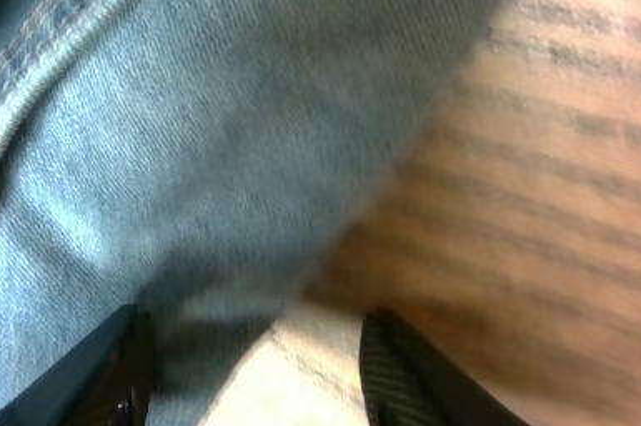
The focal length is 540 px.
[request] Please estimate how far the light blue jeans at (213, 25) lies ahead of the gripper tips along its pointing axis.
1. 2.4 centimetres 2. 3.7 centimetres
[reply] 1
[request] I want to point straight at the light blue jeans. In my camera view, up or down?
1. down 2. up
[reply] 2
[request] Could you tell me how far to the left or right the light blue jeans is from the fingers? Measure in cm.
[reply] Left by 0.7 centimetres
